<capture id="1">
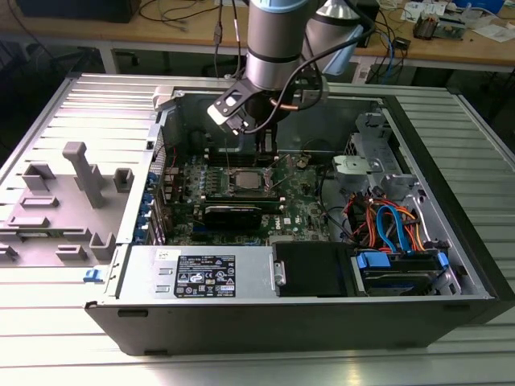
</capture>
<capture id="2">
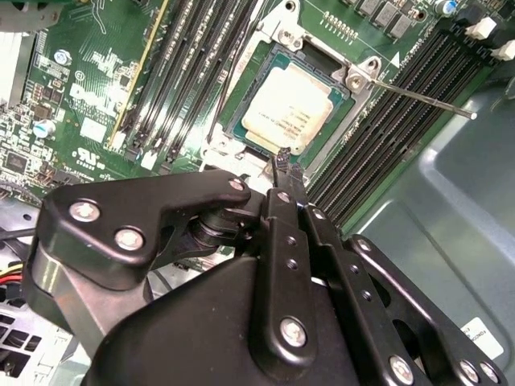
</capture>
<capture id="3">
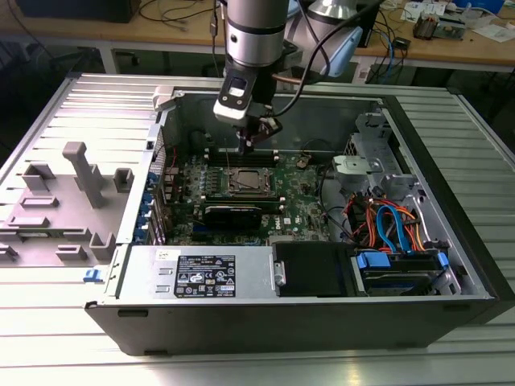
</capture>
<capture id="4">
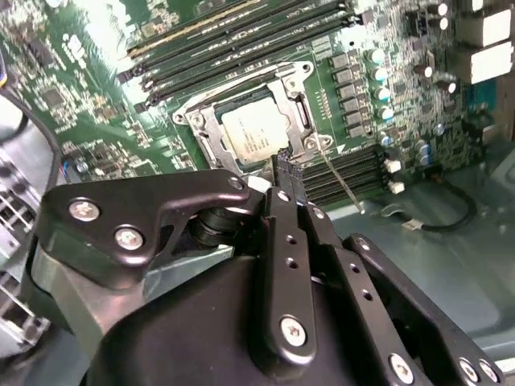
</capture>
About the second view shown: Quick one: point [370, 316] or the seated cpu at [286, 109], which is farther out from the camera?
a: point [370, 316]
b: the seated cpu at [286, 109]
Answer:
b
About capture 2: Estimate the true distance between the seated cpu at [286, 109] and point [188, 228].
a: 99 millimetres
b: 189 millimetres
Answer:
a
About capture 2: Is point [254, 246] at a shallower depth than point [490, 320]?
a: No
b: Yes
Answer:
b
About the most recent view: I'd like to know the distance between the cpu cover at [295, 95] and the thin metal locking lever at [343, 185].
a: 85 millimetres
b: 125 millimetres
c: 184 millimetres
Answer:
a
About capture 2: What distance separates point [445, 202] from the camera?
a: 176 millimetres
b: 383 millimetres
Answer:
a
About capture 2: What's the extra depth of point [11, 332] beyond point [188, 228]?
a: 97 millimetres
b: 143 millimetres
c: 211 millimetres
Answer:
a
